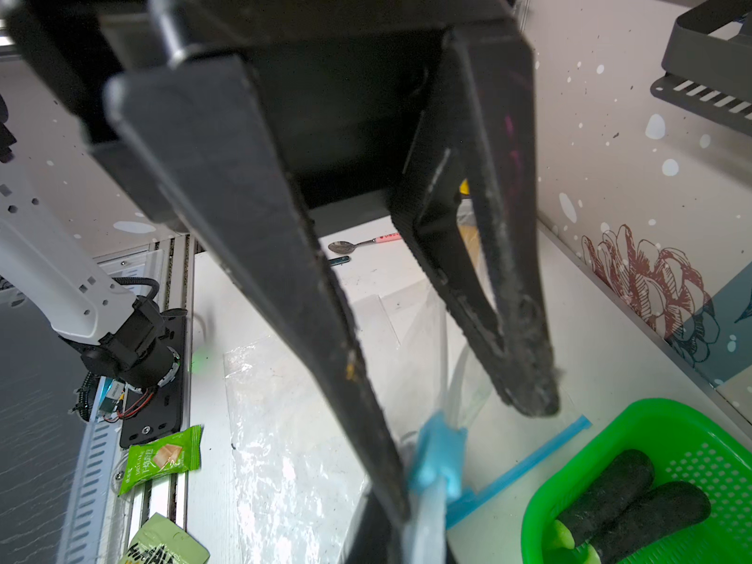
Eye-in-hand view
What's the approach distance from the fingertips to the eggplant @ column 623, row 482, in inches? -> 6.5 in
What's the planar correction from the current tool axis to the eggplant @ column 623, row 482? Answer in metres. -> 0.253 m to the right and 0.267 m down
